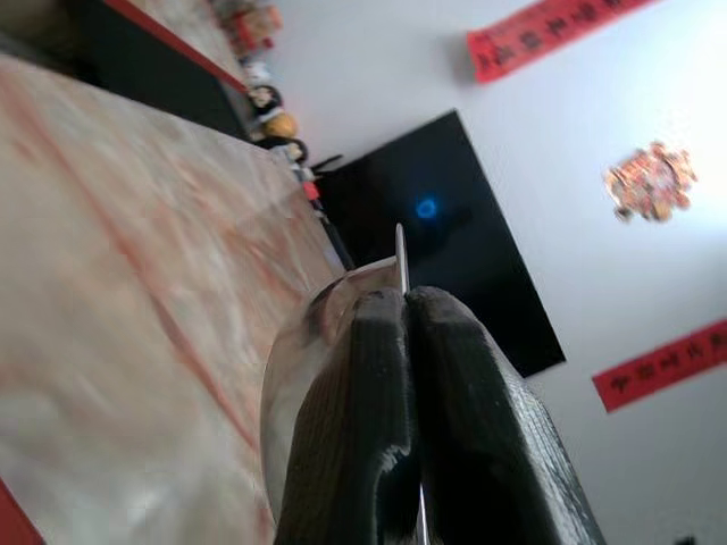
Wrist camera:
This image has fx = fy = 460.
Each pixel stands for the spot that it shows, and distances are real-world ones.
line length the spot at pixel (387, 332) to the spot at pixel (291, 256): 59.7 cm
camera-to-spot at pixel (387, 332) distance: 7.1 cm
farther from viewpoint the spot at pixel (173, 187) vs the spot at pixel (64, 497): the spot at pixel (173, 187)
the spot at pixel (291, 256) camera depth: 65.7 cm
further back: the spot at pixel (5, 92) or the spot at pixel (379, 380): the spot at pixel (5, 92)
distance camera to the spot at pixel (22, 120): 24.0 cm
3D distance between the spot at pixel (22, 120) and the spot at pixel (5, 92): 1.7 cm
